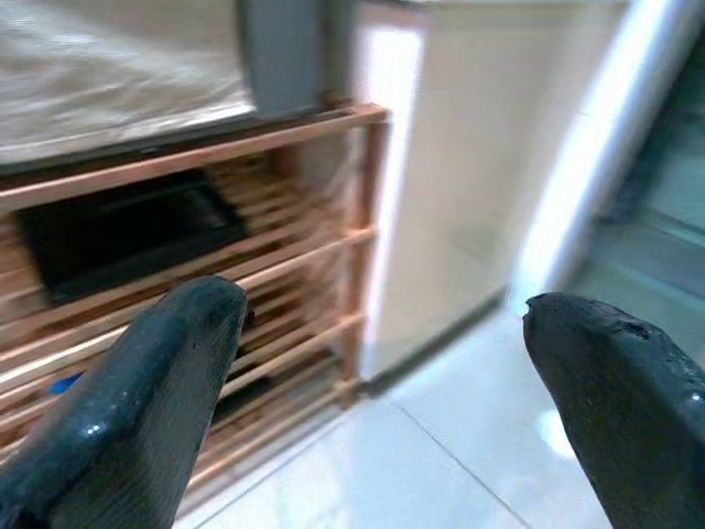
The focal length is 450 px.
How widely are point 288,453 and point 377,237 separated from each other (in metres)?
0.475

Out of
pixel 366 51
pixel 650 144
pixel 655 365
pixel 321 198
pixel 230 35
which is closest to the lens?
pixel 655 365

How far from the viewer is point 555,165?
34.53 inches

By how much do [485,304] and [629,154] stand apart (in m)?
0.459

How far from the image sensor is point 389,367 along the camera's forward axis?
91.6 centimetres

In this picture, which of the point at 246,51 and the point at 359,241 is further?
the point at 359,241

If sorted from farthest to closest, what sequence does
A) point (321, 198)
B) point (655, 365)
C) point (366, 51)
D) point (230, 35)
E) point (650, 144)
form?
point (650, 144) > point (321, 198) > point (366, 51) > point (230, 35) > point (655, 365)

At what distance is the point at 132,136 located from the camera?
1.300ft

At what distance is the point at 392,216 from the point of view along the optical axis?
0.672 metres

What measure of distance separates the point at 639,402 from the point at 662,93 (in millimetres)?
1103

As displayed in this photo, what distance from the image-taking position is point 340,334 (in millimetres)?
862

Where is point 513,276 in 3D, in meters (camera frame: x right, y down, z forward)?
(0.377, 0.039, 1.045)

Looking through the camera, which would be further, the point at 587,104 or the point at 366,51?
the point at 587,104

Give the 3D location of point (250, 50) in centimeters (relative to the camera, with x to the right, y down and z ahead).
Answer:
(-9.7, -19.8, 42.2)

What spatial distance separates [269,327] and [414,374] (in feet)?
1.371

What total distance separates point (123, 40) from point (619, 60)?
882 millimetres

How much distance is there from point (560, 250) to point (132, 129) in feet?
3.188

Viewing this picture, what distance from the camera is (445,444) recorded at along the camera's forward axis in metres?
0.931

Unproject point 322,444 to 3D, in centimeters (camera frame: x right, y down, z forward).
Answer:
(-6.2, 37.5, 90.2)

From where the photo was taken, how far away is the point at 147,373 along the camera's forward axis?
0.204 ft

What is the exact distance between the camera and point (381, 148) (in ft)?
2.065

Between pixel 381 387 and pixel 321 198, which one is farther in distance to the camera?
pixel 381 387

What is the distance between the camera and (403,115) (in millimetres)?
608
